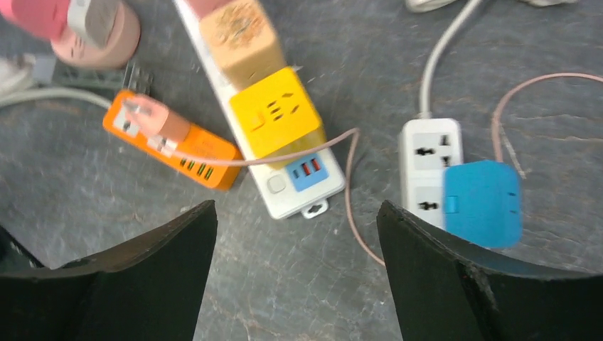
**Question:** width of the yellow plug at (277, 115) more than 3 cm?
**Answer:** Yes.

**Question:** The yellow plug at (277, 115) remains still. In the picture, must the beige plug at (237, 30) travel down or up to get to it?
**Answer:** Down.

